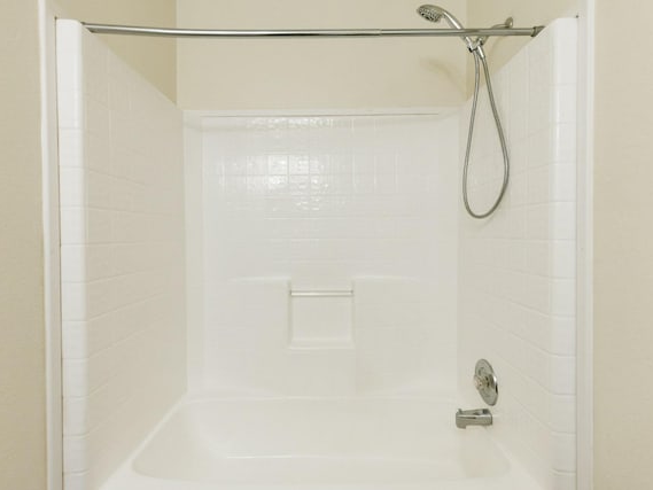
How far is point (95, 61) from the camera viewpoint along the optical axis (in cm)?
119

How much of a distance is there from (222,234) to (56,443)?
110cm

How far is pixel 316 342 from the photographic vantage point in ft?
6.50

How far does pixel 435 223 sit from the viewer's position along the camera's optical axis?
6.51ft

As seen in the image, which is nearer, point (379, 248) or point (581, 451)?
point (581, 451)

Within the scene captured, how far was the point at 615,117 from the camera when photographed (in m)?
0.95

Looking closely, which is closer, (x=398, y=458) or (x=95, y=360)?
(x=95, y=360)

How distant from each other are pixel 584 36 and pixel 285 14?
1.41m

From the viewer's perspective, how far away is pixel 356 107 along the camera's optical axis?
1990mm

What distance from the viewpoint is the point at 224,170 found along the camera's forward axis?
78.4 inches

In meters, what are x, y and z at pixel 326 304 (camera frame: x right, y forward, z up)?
(0.00, 2.00, -0.29)

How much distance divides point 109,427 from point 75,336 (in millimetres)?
323

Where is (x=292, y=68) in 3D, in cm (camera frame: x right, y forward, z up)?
(-17, 199, 85)

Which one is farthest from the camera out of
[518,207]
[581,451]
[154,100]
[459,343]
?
[459,343]

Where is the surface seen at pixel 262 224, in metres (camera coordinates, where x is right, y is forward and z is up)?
(-0.31, 1.99, 0.10)

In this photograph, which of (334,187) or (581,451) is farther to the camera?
(334,187)

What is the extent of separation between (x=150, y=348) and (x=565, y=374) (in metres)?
1.38

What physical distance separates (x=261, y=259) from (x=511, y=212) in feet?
3.74

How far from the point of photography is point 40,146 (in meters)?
1.04

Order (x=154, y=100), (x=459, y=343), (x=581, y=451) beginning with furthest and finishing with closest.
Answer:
(x=459, y=343) > (x=154, y=100) > (x=581, y=451)

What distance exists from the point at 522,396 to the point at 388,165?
3.79 ft

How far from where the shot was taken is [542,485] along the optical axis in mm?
1130

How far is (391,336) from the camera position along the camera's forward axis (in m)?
1.97
